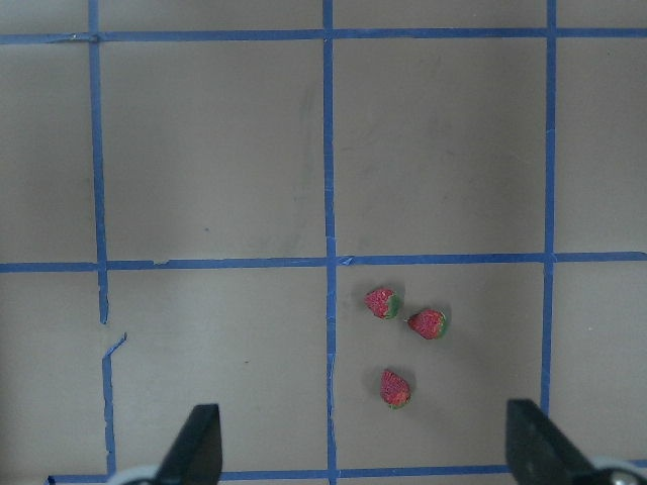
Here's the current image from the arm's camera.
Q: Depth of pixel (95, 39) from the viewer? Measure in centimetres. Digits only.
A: 48.5
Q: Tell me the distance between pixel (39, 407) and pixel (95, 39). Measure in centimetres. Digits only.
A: 39.7
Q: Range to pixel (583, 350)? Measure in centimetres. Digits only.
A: 51.6
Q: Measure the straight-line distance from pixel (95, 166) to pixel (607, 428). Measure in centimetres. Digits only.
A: 62.9
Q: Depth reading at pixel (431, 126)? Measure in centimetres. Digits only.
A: 49.8
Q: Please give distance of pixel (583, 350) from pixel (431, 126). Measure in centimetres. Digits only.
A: 29.8
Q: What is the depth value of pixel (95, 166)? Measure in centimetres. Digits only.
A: 49.4
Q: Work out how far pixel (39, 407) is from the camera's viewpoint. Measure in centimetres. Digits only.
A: 50.7
